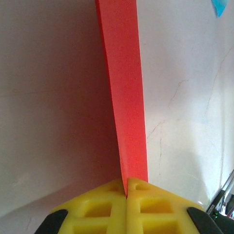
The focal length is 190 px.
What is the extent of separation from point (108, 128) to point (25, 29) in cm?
7.6

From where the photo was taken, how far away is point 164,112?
18.8cm

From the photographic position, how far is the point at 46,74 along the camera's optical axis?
9.6cm

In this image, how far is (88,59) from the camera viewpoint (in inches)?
4.44

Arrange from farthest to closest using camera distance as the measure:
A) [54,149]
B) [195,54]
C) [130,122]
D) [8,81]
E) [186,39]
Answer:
[195,54] > [186,39] > [130,122] > [54,149] > [8,81]

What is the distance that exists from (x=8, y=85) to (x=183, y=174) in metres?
0.238

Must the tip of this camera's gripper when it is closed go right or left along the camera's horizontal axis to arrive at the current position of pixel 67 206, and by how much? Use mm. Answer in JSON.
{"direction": "left", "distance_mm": 22}

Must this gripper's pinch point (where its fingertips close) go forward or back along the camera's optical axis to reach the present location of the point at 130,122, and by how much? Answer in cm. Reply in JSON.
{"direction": "forward", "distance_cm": 5.0}

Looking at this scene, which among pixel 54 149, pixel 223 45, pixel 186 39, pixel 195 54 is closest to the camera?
pixel 54 149

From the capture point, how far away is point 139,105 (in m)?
0.150

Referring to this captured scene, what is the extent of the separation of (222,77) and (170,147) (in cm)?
17.5

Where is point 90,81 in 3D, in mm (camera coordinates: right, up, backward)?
(-16, 22, -117)

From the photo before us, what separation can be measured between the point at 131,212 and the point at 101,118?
7.5 cm

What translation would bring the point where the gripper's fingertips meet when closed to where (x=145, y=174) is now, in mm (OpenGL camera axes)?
(21, -19, -83)

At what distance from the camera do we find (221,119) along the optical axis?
13.49 inches

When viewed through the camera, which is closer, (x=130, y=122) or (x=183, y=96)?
(x=130, y=122)

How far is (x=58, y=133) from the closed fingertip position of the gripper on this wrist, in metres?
0.047

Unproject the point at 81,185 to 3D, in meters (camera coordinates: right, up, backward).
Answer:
(-0.023, -0.045, -0.126)

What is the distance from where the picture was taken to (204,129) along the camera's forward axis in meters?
0.287

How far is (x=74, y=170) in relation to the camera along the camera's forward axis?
12.0 cm

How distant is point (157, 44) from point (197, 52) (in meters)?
0.086

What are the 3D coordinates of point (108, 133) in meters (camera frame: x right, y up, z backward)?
(-0.006, -0.011, -0.136)

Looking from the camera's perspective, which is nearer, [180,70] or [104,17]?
[104,17]

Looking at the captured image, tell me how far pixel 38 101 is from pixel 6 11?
4.0 centimetres

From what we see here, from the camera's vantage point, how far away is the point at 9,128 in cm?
8.9

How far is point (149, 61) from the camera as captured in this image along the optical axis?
0.509 ft

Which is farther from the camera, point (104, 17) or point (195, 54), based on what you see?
point (195, 54)
